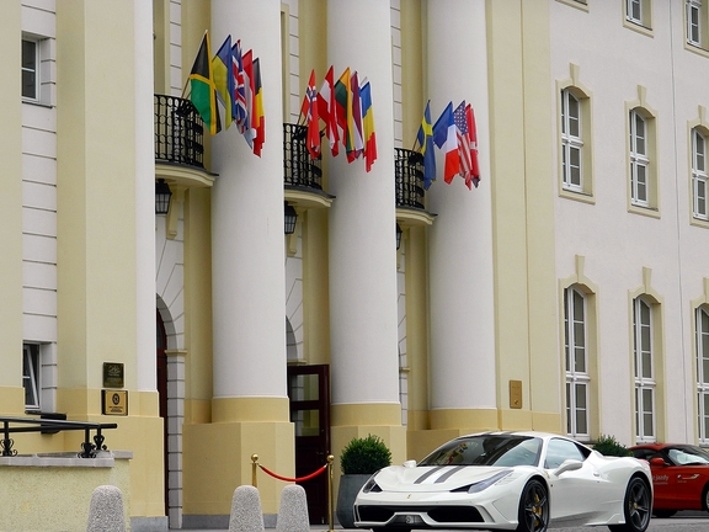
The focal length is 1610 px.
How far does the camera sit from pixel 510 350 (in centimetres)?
3227

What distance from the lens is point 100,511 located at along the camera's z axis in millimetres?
13579

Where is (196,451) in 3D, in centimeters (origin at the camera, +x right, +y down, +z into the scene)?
(-261, 305, 2654)

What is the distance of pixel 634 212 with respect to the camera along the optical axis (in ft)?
124

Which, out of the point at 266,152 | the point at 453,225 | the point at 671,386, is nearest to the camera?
the point at 266,152

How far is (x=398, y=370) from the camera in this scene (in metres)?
29.7

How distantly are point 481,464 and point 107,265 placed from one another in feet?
22.4

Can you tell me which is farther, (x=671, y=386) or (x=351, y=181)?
(x=671, y=386)

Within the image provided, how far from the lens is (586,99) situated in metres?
36.7

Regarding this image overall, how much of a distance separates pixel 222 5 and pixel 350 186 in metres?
4.23

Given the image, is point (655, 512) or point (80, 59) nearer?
point (80, 59)

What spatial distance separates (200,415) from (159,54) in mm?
6035

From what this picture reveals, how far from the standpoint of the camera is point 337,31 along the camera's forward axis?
2944 cm

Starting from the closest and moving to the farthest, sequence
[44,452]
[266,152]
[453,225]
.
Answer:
1. [44,452]
2. [266,152]
3. [453,225]

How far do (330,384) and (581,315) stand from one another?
8930 mm

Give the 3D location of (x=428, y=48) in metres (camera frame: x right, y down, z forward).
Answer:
(1.48, -4.33, 32.09)

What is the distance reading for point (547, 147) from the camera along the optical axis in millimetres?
34484

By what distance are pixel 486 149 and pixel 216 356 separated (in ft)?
27.3

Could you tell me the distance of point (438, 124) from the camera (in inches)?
1210

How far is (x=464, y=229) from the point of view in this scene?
31539 millimetres

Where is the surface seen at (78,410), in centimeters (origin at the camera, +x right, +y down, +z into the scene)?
(-395, 207, 2305)

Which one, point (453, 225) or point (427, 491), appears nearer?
point (427, 491)

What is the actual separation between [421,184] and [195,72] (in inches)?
288
